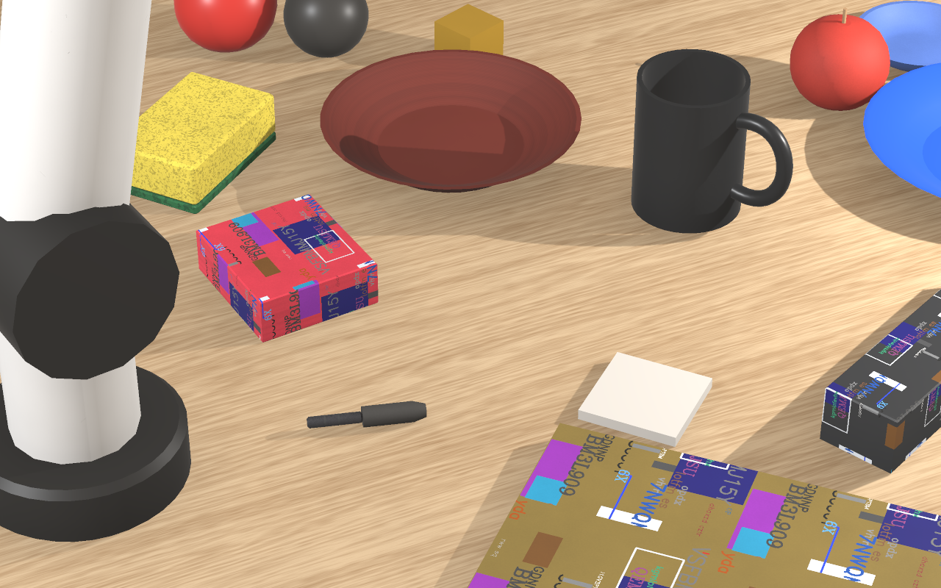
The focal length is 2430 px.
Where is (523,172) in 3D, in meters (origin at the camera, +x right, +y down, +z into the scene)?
(0.032, -0.074, 1.486)

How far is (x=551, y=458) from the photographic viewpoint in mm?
1278

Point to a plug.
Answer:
[373, 415]

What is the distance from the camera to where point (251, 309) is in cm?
137.5

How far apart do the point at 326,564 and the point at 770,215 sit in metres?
0.401

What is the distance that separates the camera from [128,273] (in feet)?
3.845

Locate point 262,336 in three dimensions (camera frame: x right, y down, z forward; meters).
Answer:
(-0.117, 0.024, 1.374)

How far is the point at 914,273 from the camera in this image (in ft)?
4.694

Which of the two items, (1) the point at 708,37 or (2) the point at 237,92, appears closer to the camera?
(2) the point at 237,92

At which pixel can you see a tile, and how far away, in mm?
[645,399], 1326 mm

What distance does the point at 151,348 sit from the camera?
1.373m

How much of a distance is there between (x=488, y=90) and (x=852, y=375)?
383 millimetres

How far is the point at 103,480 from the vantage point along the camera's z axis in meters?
1.229

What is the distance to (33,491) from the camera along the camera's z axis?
1224 millimetres

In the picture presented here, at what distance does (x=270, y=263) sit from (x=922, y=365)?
37.1cm

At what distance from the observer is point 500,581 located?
1.203 meters

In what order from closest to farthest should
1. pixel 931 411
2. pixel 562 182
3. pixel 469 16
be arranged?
1. pixel 931 411
2. pixel 562 182
3. pixel 469 16

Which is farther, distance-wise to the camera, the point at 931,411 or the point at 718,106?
the point at 718,106

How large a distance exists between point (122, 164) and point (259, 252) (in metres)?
0.246
